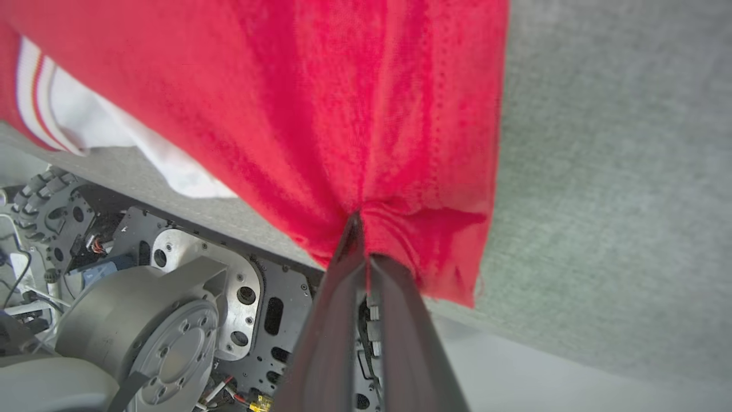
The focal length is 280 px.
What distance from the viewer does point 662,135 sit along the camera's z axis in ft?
0.23

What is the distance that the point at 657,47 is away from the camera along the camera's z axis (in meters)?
0.06

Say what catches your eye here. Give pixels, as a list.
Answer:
- bunched red hem (371,142)
